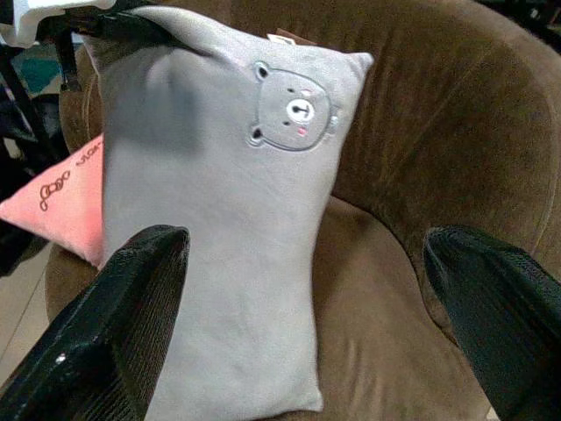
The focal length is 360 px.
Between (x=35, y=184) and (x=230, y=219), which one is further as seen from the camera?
(x=35, y=184)

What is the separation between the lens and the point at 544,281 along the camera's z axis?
0.068 m

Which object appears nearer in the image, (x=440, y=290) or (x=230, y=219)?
(x=440, y=290)

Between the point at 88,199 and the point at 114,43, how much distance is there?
255 mm

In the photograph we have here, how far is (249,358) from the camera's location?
1.197ft

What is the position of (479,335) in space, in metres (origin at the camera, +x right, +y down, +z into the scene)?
(0.045, 0.028, 0.080)

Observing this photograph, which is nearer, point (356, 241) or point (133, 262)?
point (133, 262)

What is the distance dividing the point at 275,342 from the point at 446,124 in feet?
1.327

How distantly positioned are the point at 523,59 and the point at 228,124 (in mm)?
436

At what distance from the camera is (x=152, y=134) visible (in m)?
0.328

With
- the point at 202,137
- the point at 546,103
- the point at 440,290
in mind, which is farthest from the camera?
the point at 546,103

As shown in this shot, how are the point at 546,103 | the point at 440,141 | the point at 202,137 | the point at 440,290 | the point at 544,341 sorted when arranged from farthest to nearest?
1. the point at 440,141
2. the point at 546,103
3. the point at 202,137
4. the point at 440,290
5. the point at 544,341

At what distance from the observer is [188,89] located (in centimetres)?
31.1

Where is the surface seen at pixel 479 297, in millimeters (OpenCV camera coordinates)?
(44, 20, 79)

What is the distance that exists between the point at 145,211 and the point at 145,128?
0.251 feet

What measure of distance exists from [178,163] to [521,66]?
47.5cm

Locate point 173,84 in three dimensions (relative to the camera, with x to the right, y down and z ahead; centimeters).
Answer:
(-9.4, -10.9, 31.1)

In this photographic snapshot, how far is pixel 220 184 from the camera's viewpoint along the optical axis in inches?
13.31

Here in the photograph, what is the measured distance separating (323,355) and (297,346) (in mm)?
102

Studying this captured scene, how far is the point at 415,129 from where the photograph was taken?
0.573 m

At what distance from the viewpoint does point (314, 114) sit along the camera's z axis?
336 mm

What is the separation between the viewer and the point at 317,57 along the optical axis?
34.3 cm

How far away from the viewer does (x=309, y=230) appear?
0.367 metres
